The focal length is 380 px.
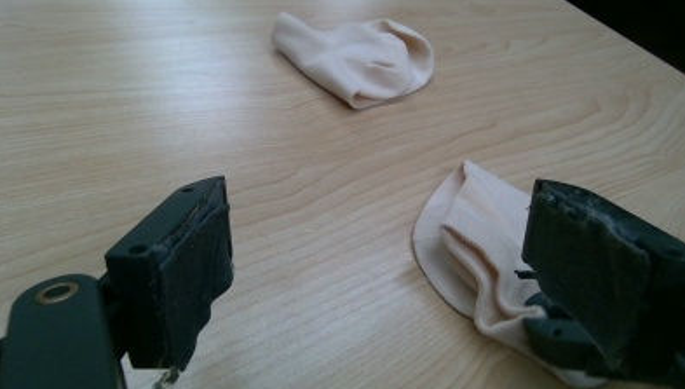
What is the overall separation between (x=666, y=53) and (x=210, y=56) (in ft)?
1.951

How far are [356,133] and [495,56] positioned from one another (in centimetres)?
20.5

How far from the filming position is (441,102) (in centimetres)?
27.1

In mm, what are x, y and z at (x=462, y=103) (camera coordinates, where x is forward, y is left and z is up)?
(276, -88, 66)

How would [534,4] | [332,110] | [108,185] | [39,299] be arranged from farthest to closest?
[534,4] → [332,110] → [108,185] → [39,299]

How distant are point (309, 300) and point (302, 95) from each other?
13.6cm

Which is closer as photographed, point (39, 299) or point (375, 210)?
point (39, 299)

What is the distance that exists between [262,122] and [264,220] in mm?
67

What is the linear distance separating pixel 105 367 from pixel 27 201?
0.436 ft

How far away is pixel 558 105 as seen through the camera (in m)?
0.313

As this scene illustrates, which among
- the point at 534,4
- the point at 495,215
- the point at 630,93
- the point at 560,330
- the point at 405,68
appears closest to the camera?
the point at 560,330

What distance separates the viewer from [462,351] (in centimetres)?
14.9

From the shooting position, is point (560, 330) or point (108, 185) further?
point (108, 185)

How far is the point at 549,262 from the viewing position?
9.4cm

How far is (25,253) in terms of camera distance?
0.131 m

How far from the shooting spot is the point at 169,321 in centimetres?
7.2

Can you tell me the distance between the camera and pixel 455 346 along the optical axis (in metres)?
0.150

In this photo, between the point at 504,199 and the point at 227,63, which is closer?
the point at 504,199

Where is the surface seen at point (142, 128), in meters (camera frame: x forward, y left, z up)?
(0.184, 0.099, 0.033)

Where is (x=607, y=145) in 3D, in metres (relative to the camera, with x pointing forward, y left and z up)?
(0.290, -0.204, 0.038)

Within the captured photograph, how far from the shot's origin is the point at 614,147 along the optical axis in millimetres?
291

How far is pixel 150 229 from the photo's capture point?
75 mm

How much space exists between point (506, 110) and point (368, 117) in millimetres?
119
